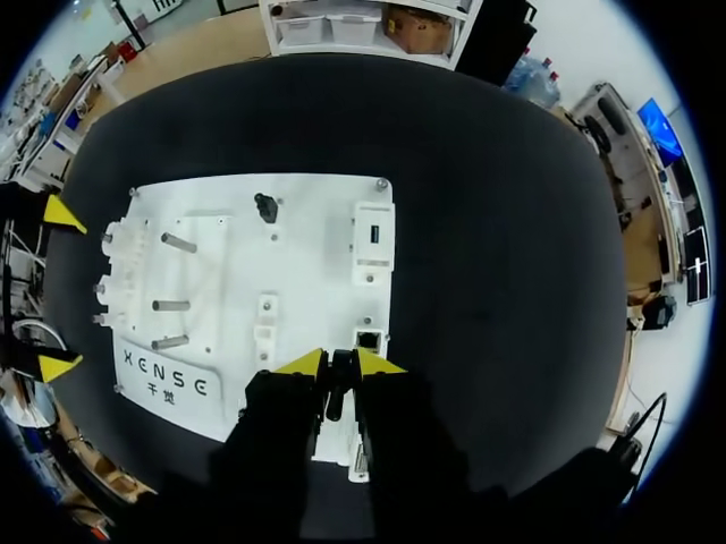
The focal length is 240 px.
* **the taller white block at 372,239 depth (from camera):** 166mm
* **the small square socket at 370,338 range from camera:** 158mm
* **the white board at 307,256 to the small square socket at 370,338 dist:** 77mm
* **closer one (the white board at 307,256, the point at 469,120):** the white board at 307,256
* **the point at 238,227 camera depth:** 186mm
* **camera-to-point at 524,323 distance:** 182mm
